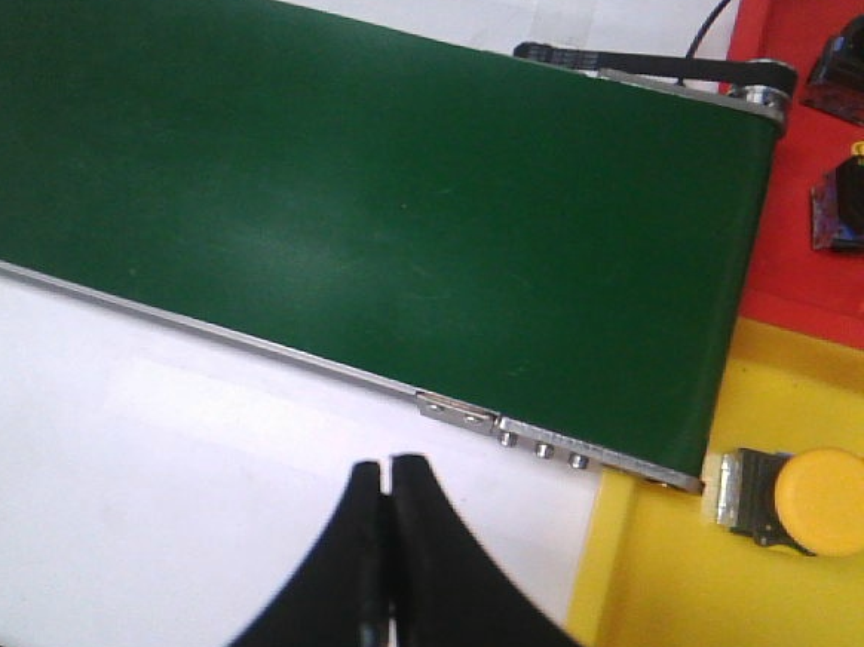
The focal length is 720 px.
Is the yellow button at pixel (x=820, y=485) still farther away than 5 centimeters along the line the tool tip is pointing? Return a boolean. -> True
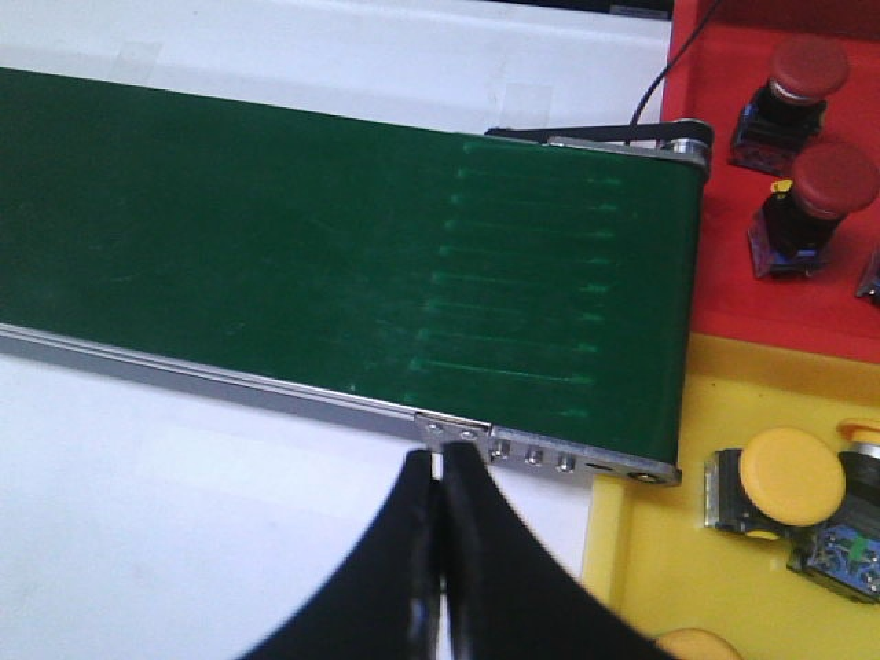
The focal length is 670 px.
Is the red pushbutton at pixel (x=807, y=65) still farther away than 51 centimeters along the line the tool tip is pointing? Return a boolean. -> False
